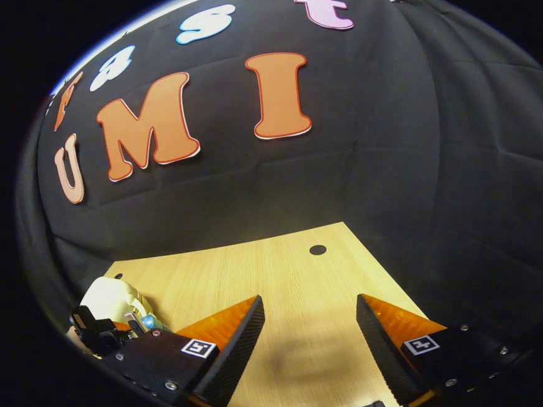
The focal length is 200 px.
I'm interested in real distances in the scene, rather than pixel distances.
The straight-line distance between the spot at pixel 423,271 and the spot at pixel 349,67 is 34.3 inches.
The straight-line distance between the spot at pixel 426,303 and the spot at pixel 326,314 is 24.6 inches.
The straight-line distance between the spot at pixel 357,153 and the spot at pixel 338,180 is 4.7 inches.
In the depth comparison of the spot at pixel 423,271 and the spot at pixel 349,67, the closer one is the spot at pixel 349,67.
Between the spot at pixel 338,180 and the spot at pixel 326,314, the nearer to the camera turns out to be the spot at pixel 326,314.
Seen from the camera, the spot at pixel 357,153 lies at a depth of 22.5 inches.
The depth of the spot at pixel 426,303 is 21.9 inches.
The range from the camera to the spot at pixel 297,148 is 21.6 inches.
